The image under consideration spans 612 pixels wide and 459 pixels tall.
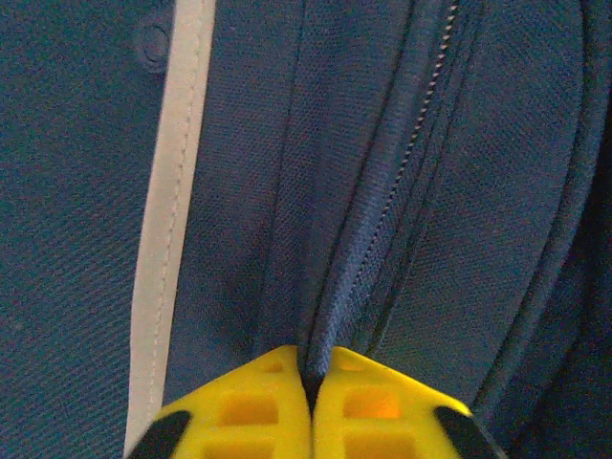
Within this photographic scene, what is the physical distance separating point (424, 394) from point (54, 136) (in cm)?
11.7

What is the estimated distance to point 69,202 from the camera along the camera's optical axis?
0.11 meters

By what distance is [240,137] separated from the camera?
0.326ft

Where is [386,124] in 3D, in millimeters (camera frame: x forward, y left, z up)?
(74, -16, 20)

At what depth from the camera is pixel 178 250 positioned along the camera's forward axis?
0.346 feet

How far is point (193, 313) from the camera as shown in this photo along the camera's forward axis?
109 mm

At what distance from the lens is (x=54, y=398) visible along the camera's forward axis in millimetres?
106

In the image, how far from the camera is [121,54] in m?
0.10

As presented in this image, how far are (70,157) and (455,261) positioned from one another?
0.372 feet

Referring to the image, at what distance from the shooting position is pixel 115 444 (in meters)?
0.11

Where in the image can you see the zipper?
[406,172]

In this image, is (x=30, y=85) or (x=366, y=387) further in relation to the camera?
(x=30, y=85)

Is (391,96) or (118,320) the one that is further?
(118,320)

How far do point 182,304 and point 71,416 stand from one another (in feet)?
0.15

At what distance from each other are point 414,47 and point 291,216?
0.05 meters

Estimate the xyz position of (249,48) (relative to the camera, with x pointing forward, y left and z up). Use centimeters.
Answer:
(9.7, 1.5, 4.7)

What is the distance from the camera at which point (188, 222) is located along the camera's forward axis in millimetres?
105
